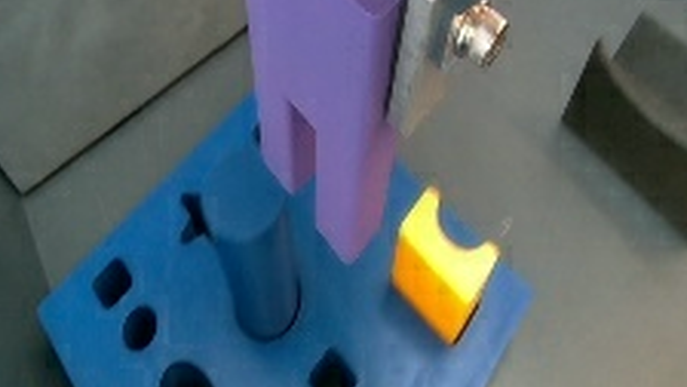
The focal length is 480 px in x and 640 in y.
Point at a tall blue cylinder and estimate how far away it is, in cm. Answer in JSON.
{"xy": [243, 207], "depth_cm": 22.7}
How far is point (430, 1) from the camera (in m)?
0.107
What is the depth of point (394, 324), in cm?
30.0
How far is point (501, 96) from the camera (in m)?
0.441
